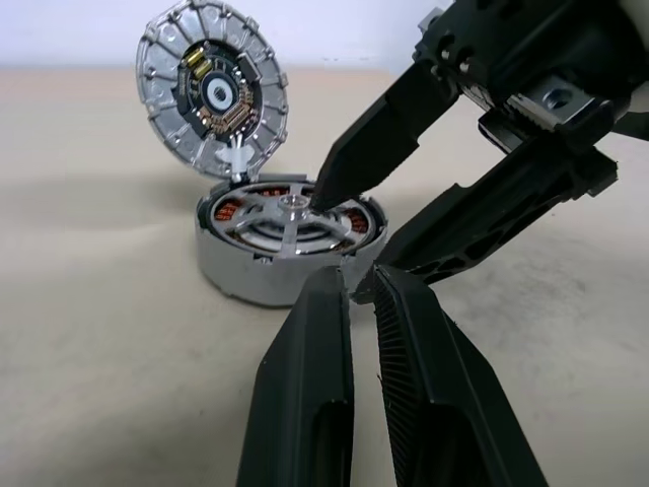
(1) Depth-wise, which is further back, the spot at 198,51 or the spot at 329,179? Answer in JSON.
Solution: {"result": "spot at 198,51"}
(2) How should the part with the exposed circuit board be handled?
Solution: Gently, by its metal rim
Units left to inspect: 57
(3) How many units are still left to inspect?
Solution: 57 units
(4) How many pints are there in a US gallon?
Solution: There are 8 pints in a US gallon.
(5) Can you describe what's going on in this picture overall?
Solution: An opened round metal device sits on a pale tabletop, with copper-coloured windings in its base and a circuit board on the part standing up behind it. A black robotic gripper reaches in from the upper right. Another pair of black gripper fingers points toward the device from the bottom of the view.
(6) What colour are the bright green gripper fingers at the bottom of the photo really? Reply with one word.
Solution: Black
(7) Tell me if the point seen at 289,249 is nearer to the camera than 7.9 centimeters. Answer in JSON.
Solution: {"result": false}
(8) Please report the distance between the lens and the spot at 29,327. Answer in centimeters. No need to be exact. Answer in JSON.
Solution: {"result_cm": 15}
